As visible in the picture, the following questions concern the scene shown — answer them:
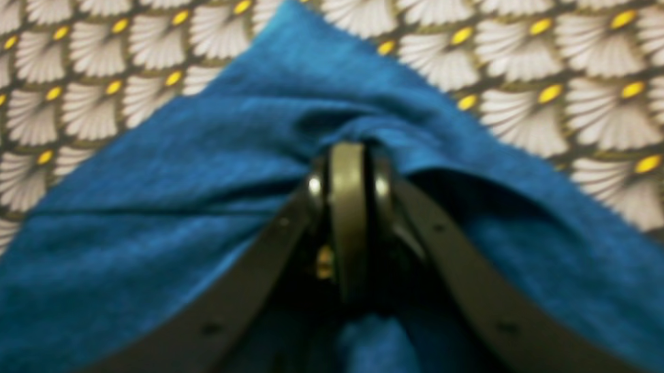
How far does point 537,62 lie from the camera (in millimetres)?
130

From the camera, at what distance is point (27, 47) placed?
0.18 metres

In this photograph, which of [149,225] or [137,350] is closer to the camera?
[137,350]

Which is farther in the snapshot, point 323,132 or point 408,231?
point 323,132

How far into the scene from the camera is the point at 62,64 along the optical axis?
6.82 inches

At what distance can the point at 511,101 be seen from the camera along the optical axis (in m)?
0.13

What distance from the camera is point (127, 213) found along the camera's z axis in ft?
0.42

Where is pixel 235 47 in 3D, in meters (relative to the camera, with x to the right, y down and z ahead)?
(-0.038, -0.056, 0.156)

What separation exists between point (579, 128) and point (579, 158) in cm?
1.1

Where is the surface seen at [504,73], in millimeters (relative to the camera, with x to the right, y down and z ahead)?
(63, -41, 132)

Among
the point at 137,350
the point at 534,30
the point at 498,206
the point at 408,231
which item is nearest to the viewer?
the point at 137,350

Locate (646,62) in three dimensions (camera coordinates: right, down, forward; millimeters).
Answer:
(110, -44, 123)

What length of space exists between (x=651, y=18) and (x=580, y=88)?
37mm

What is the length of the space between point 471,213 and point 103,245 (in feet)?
0.39

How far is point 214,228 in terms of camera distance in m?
0.12

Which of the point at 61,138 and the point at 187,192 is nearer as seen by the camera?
the point at 187,192

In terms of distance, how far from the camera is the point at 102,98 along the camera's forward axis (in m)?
0.17

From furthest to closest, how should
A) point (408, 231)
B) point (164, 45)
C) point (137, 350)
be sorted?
1. point (164, 45)
2. point (408, 231)
3. point (137, 350)

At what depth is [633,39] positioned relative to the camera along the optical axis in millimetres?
125

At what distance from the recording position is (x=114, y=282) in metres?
0.13

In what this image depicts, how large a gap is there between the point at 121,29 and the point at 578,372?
197 mm

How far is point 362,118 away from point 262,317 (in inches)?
3.01

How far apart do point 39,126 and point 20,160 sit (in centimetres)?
1.6
